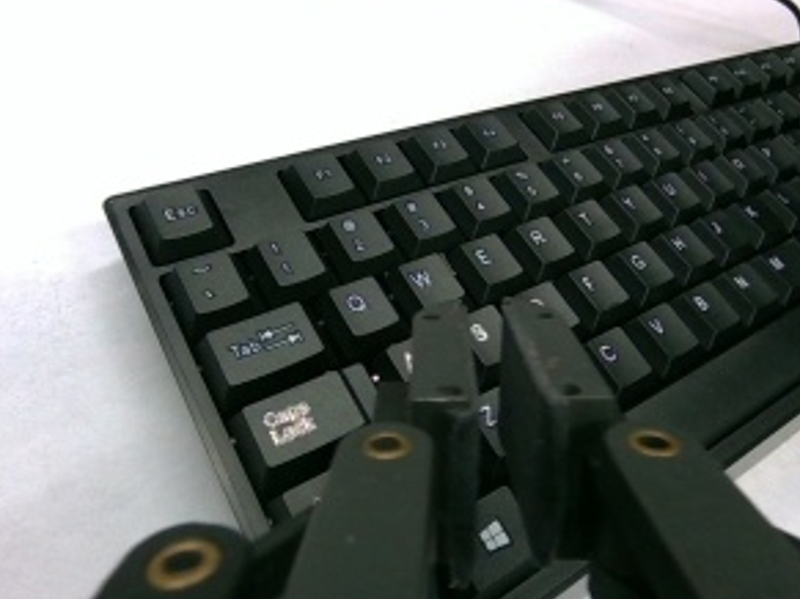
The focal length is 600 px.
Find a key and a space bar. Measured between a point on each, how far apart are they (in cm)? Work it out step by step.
Key: at (262, 353), depth ≈ 12.8 cm
Space bar: at (707, 405), depth ≈ 14.9 cm
Gap in the image plane ≈ 10.6 cm
Depth gap = 14.9 - 12.8 = 2.1 cm
Total distance = sqrt(gap in the image plane^2 + depth gap^2) = sqrt(10.6^2 + 2.1^2) = 10.8 cm
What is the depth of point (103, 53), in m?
0.201
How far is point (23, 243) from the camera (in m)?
0.153
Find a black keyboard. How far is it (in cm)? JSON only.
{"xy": [743, 232], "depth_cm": 18.8}
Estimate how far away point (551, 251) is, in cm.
16.3
